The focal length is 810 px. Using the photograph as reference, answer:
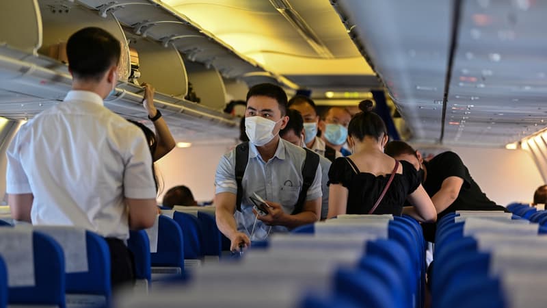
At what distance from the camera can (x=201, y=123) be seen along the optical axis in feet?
44.4

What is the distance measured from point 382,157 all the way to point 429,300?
216 centimetres

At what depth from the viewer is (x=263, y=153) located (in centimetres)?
618

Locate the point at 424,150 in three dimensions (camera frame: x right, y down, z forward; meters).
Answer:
(3.84, -0.10, 20.70)

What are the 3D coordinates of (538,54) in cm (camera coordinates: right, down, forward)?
(172, -65, 527)

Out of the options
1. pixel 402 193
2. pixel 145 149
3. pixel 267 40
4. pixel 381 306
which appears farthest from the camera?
pixel 267 40

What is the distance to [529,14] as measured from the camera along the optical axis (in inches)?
157

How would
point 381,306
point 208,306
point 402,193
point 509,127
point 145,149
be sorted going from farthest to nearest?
point 509,127 → point 402,193 → point 145,149 → point 381,306 → point 208,306

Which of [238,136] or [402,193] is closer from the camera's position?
[402,193]

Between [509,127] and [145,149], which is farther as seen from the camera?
[509,127]

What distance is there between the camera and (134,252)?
4.96 metres

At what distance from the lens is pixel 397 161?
628 cm

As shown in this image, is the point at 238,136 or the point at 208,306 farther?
the point at 238,136

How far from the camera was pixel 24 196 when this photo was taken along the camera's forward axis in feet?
14.6

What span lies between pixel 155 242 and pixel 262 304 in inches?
178

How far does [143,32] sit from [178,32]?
575 mm

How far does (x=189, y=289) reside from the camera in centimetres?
197

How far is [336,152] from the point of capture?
32.3ft

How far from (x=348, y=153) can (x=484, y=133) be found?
14.7ft

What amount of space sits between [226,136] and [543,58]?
12.5 m

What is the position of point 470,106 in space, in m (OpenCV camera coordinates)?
(2.24, -0.54, 9.24)

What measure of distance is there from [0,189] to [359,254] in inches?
360

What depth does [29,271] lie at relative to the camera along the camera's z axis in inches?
147
